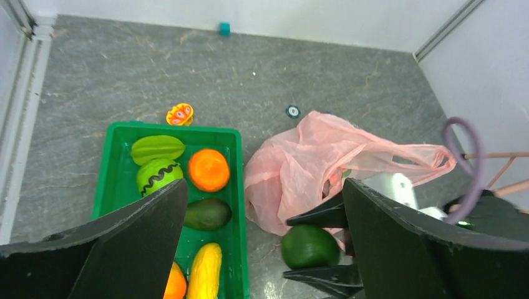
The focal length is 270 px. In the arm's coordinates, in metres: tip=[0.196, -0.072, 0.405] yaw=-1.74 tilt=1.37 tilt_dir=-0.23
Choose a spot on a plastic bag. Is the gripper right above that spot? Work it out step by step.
Plastic bag: pixel (298, 165)
Spot straight below the gripper: (211, 255)
Offset right in the picture ≈ 0.129 m
Offset up in the picture ≈ 0.142 m
Picture right, in the arm's axes = (cos(yaw), sin(yaw)) = (cos(-1.74), sin(-1.74)) = (-0.168, -0.986)
Picture up, in the arm's axes = (-sin(yaw), cos(yaw)) = (0.986, -0.168)
Move = offset right × picture right + offset up × picture up = 0.129 × (-0.168, -0.986) + 0.142 × (0.986, -0.168) = (0.118, -0.151) m
Target = tip + move = (0.196, -0.072) + (0.118, -0.151) = (0.314, -0.223) m
Length of the move = √(0.118² + (-0.151)²) = 0.192 m
Lined up (within 0.02 m)? 0.192 ≥ 0.02, so no
